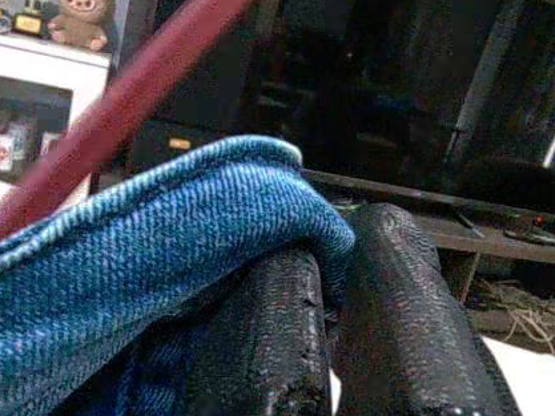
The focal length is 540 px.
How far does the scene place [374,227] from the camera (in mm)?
86

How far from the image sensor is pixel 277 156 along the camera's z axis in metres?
0.08

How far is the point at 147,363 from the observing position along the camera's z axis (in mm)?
86

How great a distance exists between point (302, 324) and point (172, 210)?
21mm

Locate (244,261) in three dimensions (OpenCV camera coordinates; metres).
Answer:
(-0.004, 0.007, 0.072)

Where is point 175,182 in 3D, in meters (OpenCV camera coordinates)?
(-0.013, -0.003, 0.067)

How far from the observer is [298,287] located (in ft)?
0.23

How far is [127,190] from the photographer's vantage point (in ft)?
0.21

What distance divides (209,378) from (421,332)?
0.082 ft

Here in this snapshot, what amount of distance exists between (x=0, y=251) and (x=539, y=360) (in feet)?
2.28

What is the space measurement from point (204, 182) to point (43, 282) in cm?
2.2

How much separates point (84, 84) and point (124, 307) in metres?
1.18

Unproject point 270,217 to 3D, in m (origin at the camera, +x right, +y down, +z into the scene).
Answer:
(-0.001, 0.001, 0.071)

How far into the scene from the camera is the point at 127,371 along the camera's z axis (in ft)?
0.28

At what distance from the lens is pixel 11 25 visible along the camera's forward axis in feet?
4.15

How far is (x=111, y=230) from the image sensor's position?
0.207 feet

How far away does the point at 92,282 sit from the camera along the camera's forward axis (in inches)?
2.46
